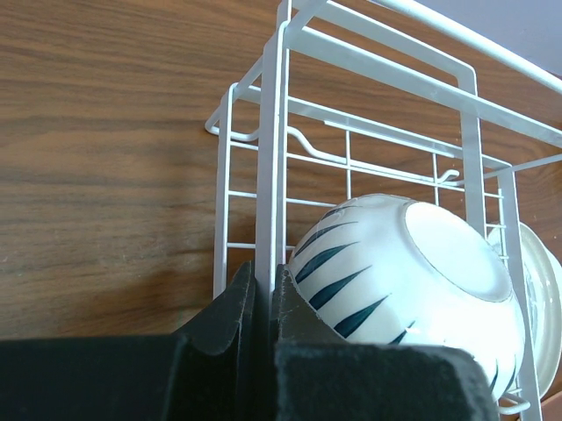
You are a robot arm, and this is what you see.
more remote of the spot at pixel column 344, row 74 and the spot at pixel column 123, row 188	the spot at pixel column 344, row 74
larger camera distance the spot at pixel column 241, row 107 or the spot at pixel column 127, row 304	the spot at pixel column 241, row 107
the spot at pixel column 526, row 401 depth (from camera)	225 mm
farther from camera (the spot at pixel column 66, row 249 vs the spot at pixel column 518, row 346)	the spot at pixel column 66, row 249
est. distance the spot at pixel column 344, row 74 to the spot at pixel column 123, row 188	207 mm
